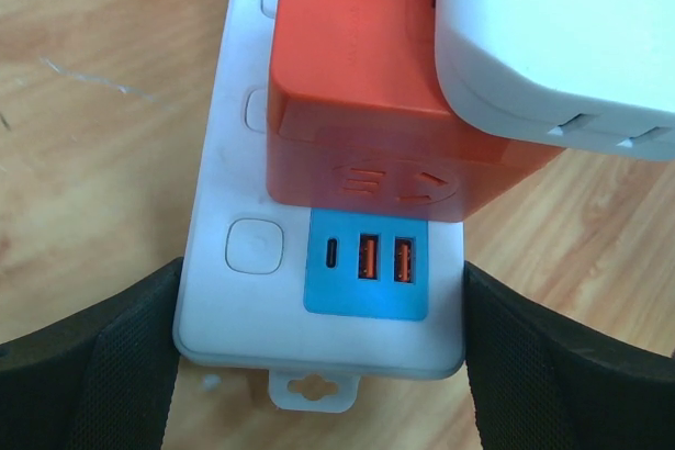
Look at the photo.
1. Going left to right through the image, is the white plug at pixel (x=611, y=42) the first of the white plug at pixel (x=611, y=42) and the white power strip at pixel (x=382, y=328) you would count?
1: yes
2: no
2
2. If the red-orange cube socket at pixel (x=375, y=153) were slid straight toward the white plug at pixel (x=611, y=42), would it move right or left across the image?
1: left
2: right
2
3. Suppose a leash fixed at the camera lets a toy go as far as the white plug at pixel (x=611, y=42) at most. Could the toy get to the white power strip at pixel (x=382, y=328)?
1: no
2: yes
1
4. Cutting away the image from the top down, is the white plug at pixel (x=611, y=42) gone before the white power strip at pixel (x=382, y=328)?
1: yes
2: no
1
